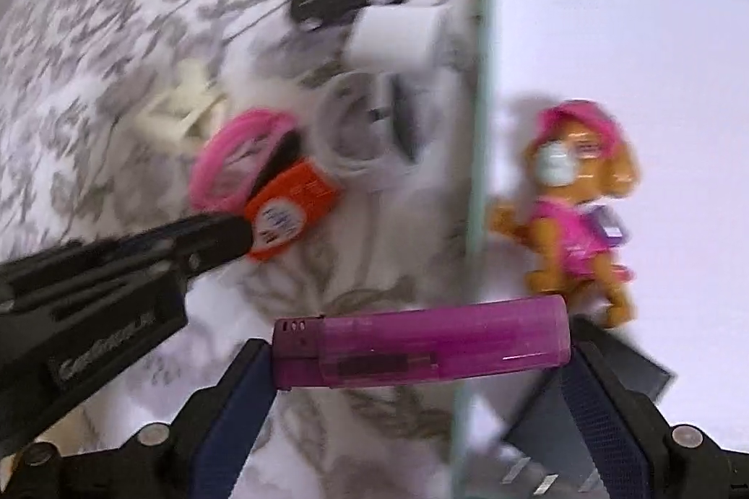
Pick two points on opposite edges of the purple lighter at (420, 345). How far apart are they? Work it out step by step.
True span ~ 1.8 cm
Edges: (417, 310), (423, 380)
Span in the image = sqrt((423 - 417)**2 + (380 - 310)**2) = 70 px
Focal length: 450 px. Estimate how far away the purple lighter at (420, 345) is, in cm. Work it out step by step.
Distance from the camera = focal length * true span / span in the image = 450 * 1.8 / 70 = 11.6 cm
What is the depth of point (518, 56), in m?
0.206
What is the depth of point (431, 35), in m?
0.192
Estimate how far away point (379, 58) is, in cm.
19.5
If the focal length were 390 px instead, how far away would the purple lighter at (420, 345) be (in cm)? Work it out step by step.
Distance from the camera = focal length * true span / span in the image = 390 * 1.8 / 70 = 10.0 cm
